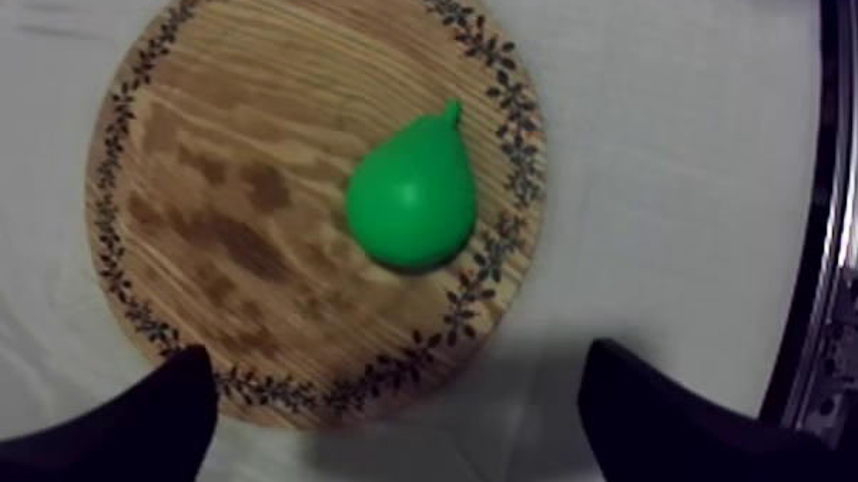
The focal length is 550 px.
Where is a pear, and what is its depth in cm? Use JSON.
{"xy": [409, 206], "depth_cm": 27.5}
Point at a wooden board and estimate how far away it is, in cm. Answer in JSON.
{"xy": [238, 163], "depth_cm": 36.7}
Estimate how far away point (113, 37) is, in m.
0.41
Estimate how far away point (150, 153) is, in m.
0.39
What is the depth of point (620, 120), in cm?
30.6
